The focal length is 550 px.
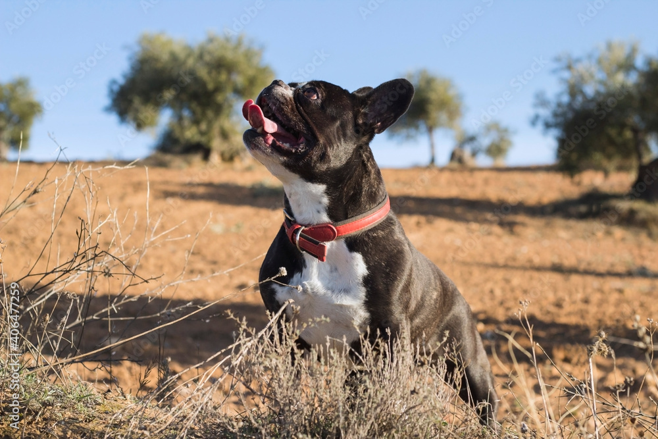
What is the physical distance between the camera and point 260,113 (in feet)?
9.61

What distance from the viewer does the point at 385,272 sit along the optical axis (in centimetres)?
286

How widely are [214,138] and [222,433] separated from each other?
20.0m

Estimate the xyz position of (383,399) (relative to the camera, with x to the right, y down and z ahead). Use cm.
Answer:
(21, 70, 214)

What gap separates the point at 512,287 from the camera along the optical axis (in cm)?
817

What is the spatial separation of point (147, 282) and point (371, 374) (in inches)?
42.4

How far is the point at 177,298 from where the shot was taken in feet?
23.1

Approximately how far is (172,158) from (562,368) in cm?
1770

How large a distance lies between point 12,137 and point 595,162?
99.5 ft

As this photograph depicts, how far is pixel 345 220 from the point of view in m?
2.96

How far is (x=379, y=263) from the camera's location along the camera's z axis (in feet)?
9.47

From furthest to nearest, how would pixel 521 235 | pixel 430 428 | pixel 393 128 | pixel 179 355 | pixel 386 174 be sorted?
pixel 393 128 > pixel 386 174 > pixel 521 235 > pixel 179 355 > pixel 430 428

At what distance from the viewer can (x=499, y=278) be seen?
28.3 ft

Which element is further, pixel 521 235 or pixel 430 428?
pixel 521 235

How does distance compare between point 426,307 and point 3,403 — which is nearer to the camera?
point 3,403

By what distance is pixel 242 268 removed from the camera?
8.65 m

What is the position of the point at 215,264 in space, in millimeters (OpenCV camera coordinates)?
(-1827, 720, 8891)

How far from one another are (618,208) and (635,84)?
3949 millimetres

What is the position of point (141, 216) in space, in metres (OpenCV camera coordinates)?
(-3.68, -0.05, 10.82)

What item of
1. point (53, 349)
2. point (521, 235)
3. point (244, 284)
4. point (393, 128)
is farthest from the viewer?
point (393, 128)

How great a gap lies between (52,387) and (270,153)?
1545mm

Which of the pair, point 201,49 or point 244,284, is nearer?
point 244,284

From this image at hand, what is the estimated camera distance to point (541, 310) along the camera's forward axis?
23.8 ft
